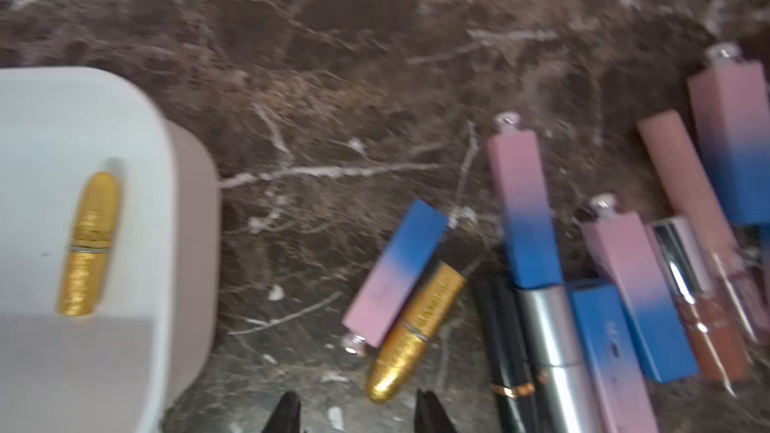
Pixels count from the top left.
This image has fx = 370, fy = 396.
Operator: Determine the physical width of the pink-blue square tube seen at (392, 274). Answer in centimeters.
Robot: Approximately 2.2cm.
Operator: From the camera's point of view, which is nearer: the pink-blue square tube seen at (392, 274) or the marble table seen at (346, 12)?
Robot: The pink-blue square tube is in front.
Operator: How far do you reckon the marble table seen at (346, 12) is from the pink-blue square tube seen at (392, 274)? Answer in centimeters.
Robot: roughly 14.3cm
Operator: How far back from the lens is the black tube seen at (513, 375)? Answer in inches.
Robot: It's 6.7in away.
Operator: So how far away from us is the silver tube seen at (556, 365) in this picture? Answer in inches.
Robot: I'd estimate 6.6in.
